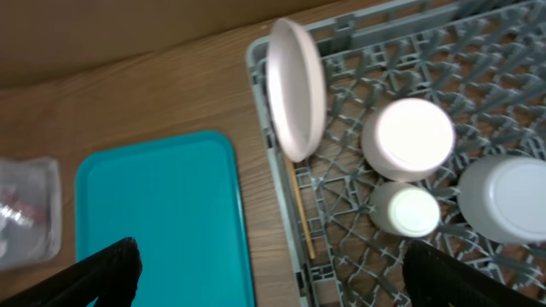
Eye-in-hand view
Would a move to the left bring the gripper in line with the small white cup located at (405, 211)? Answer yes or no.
No

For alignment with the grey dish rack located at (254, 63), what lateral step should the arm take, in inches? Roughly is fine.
left 1

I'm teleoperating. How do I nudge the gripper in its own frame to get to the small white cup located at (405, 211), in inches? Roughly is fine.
right 6, down 5, forward 8

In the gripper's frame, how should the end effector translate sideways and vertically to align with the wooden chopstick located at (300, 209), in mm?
right 44, down 181

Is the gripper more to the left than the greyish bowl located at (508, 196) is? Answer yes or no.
Yes

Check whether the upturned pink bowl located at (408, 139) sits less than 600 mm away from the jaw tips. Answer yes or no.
Yes

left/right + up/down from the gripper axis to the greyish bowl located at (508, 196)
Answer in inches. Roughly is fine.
right 11, down 4

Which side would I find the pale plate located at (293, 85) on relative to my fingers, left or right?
right

